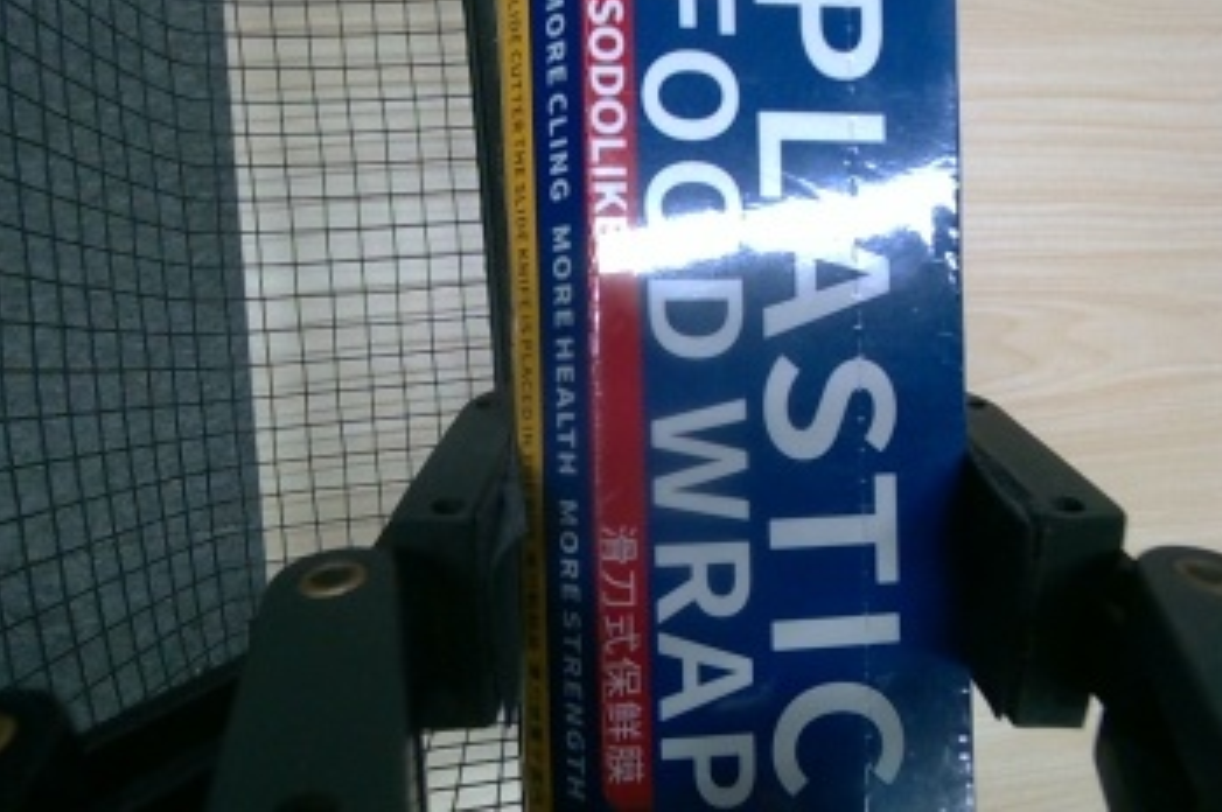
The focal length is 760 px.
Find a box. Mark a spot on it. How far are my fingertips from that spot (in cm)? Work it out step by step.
Where the fingertips would meet: pixel (720, 435), depth ≈ 11.2 cm
Box: pixel (730, 103), depth ≈ 7.9 cm
Forward = object depth - fingertip depth = 7.9 - 11.2 = -3.3 cm
Right of the fingertips ≈ -0.2 cm
Down from the fingertips ≈ -3.7 cm
Distance = √(forward² + right² + down²) = √((-3.3)² + (-0.2)² + (-3.7)²) = 5.0 cm
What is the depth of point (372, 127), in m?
0.326
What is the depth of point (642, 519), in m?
0.078
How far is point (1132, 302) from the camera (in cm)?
38.3
